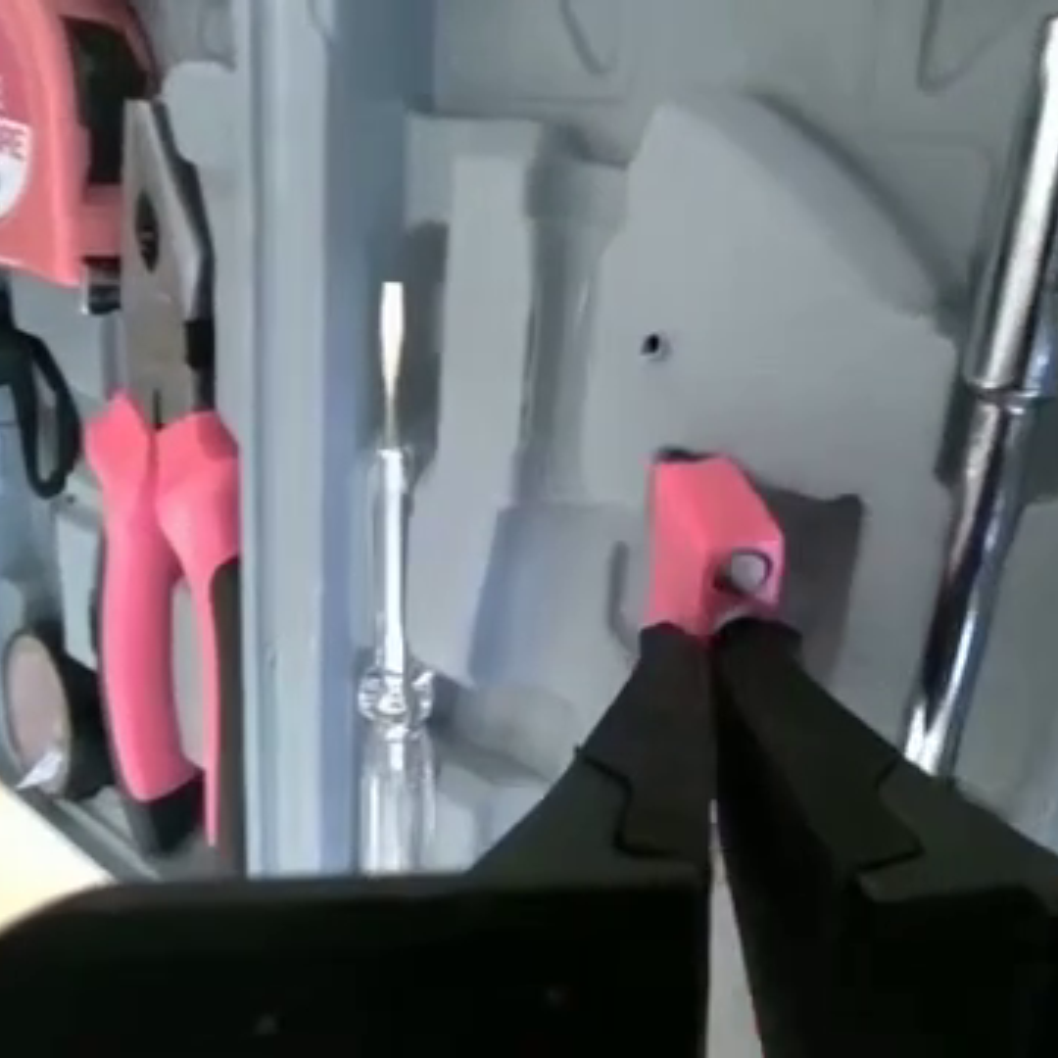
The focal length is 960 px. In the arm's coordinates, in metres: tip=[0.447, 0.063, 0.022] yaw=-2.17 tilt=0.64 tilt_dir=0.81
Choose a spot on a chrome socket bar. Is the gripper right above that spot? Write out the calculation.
Chrome socket bar: pixel (1012, 351)
Going straight down, the gripper lands at: (805, 643)
Offset right in the picture ≈ 0.023 m
Offset up in the picture ≈ 0.039 m
Picture right, in the arm's axes = (cos(yaw), sin(yaw)) = (cos(-2.17), sin(-2.17)) = (-0.564, -0.826)
Picture up, in the arm's axes = (-sin(yaw), cos(yaw)) = (0.826, -0.564)
Move = offset right * picture right + offset up * picture up = 0.023 * (-0.564, -0.826) + 0.039 * (0.826, -0.564) = (0.019, -0.041) m
Target = tip + move = (0.447, 0.063) + (0.019, -0.041) = (0.466, 0.022) m
Distance to move = sqrt(0.019^2 + (-0.041)^2) = 0.045 m
Lined up (within 0.02 m)? 0.045 >= 0.02, so no
